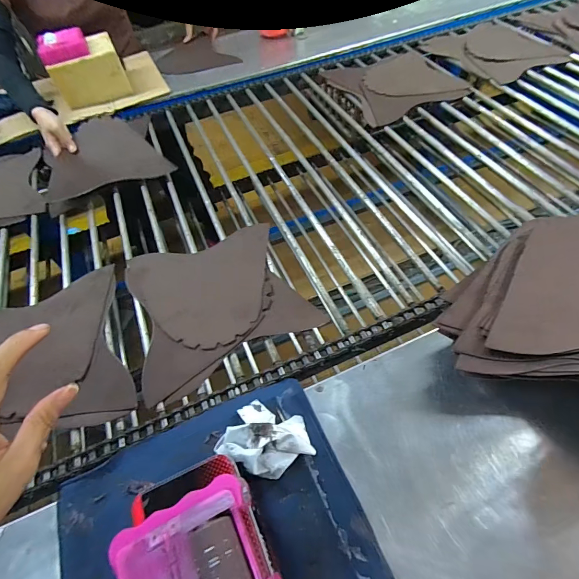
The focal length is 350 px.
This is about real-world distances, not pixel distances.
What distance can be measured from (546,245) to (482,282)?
0.093 metres

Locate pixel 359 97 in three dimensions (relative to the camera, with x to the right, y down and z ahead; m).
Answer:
(0.178, -0.491, 0.894)

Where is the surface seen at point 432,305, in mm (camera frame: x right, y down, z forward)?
(222, 25, 545)

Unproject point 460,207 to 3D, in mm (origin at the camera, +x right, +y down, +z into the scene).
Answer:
(323, -155, 661)

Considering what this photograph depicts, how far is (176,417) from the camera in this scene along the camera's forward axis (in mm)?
475

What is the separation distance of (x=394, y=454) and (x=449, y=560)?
10.7 cm

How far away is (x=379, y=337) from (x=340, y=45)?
1.056 meters

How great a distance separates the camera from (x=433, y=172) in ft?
2.383

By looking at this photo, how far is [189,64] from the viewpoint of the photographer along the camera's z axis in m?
1.088

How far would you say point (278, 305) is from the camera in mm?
559

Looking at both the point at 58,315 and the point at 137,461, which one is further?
the point at 58,315

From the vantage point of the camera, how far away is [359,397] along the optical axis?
45.8 centimetres

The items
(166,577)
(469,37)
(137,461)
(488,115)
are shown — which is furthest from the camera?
(469,37)

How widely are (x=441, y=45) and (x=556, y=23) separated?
1.266 ft

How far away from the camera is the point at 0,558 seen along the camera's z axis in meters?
0.375

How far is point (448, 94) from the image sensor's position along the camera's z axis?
2.903ft

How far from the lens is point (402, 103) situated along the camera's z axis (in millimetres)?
873

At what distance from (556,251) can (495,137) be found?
0.458m

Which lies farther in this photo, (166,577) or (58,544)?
(58,544)

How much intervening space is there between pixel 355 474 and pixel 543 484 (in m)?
0.207

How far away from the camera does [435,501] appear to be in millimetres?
387

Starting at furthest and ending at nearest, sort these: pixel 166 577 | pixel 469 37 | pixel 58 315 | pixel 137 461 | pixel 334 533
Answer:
1. pixel 469 37
2. pixel 58 315
3. pixel 137 461
4. pixel 334 533
5. pixel 166 577

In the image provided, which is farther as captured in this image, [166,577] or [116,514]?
[116,514]
